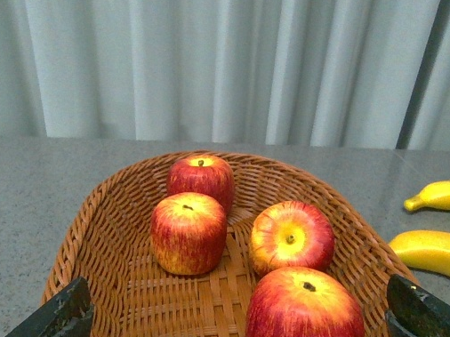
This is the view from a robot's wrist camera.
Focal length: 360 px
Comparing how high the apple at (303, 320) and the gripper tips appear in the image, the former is lower.
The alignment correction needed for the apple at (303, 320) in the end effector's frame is 0.047 m to the right and 0.079 m down.
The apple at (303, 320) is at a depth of 0.190 m.
